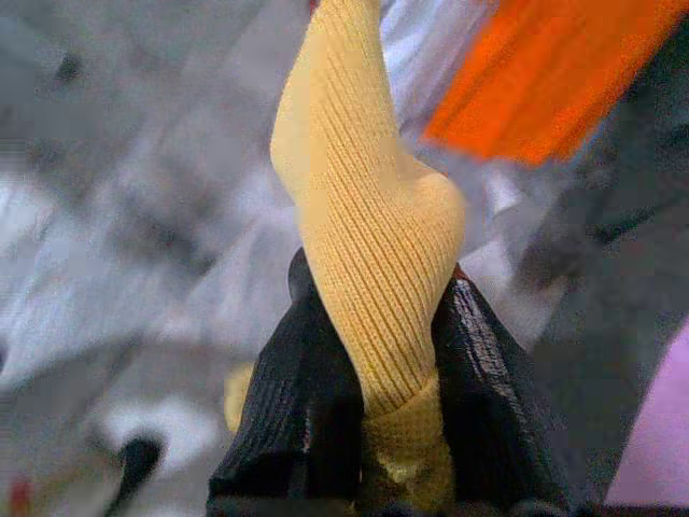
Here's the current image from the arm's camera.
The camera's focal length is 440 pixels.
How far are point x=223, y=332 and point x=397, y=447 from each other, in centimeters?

80.7 cm

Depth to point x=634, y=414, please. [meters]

0.560 m

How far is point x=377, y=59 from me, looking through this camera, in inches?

2.8 in

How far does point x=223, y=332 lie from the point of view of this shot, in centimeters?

82.2 cm

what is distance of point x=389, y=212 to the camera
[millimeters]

64 mm

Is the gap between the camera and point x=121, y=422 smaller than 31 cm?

no

